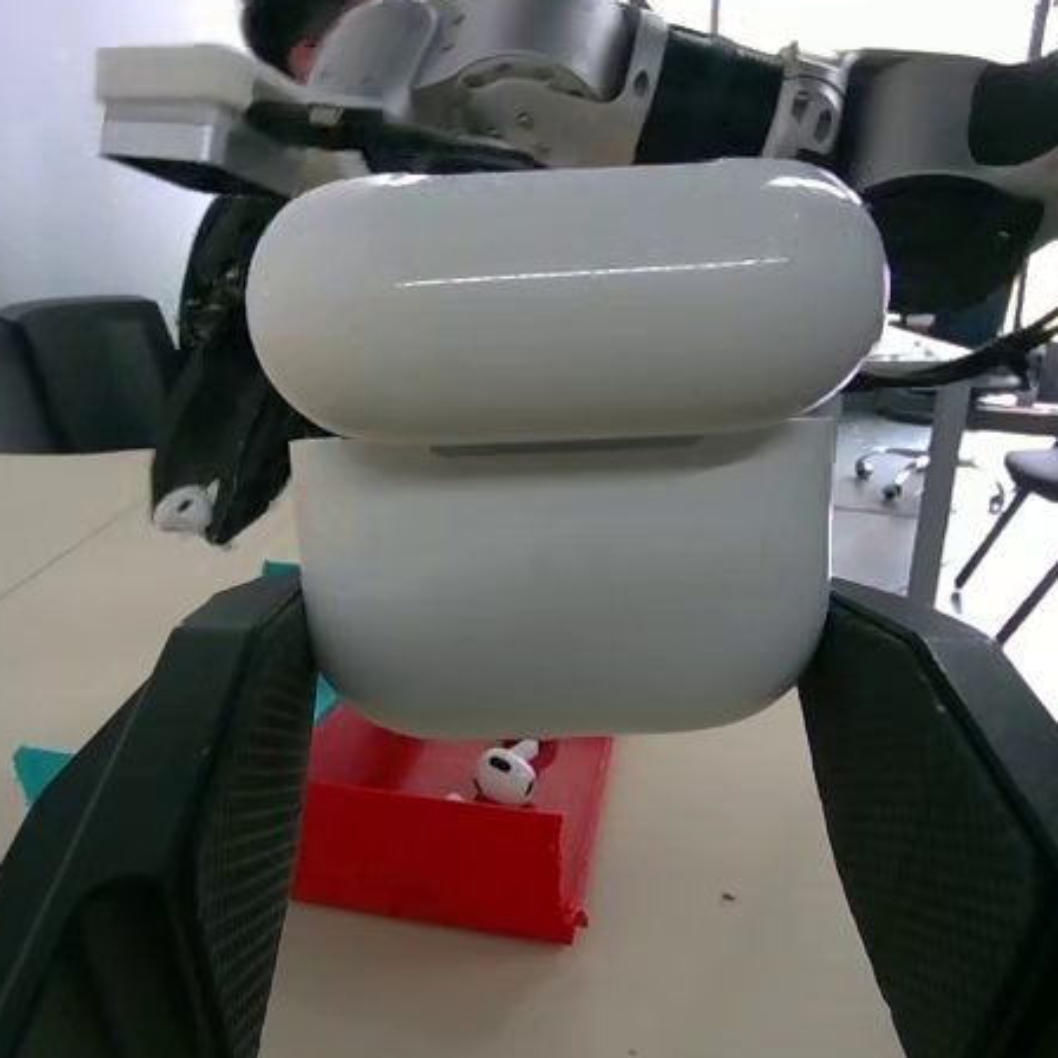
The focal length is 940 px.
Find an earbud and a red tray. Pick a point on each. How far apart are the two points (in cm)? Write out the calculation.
Earbud: at (504, 773), depth ≈ 26.9 cm
Red tray: at (405, 874), depth ≈ 24.9 cm
Gap across the image ≈ 3.5 cm
Depth gap = 26.9 - 24.9 = 2.0 cm
Total distance = √(gap across the image² + depth gap²) = √(3.5² + 2.0²) = 4.0 cm
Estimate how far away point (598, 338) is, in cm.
7.4
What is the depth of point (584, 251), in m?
0.073
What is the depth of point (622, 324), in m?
0.073
